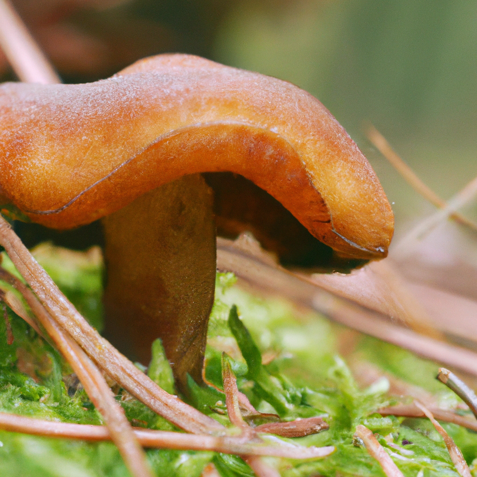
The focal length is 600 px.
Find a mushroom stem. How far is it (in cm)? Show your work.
Pixel: (161, 275)
Endpoints: (169, 183), (179, 388)
Span in the image = sqrt((179 - 169)^2 + (388 - 183)^2) = 205 px
Physical span: about 2.3 cm
Depth = focal length * physical span / span in the image = 600 * 2.3 / 205 = 6.7 cm
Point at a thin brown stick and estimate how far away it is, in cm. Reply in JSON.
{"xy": [232, 396], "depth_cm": 5.9}
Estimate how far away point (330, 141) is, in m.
0.06
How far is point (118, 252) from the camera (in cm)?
7.3
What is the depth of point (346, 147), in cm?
5.9
